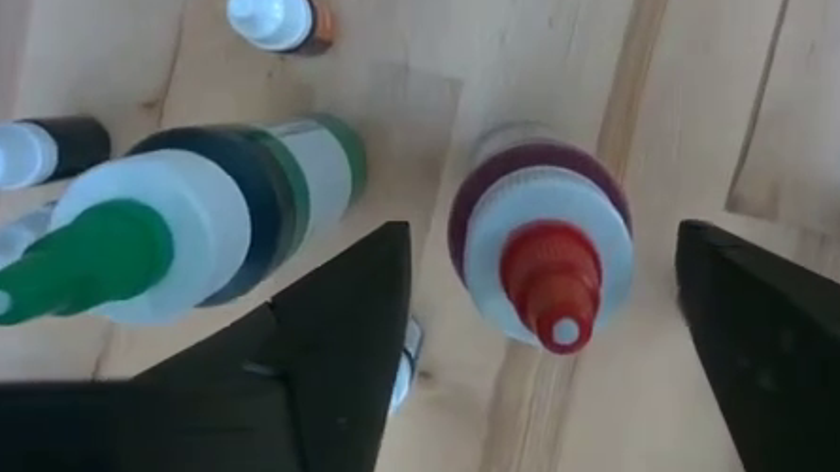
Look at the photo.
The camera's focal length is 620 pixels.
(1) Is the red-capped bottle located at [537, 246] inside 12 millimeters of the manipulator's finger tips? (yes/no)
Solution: no
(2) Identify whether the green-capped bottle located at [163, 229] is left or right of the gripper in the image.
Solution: left
